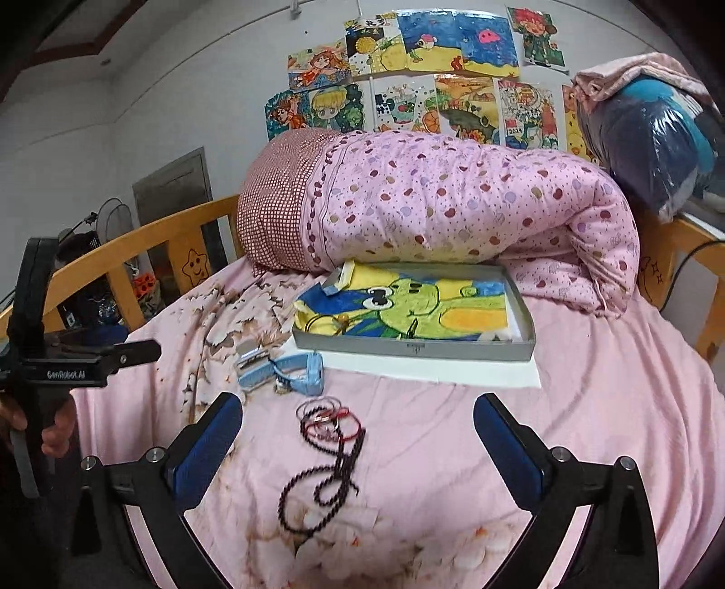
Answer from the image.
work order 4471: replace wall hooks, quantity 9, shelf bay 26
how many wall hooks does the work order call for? it calls for 9 wall hooks.
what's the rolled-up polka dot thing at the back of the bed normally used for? it's bedding, used for keeping warm while you sleep.
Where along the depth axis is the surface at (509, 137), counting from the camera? 85.7 cm.
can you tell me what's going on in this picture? a gripper with two dark blue pads is held over a bed with pink floral sheets, where a shallow grey box with a bright cartoon picture, a blue strap-like item and a dark braided cord are lying.
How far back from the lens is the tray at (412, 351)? 35.9 cm.
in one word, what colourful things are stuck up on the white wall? pictures
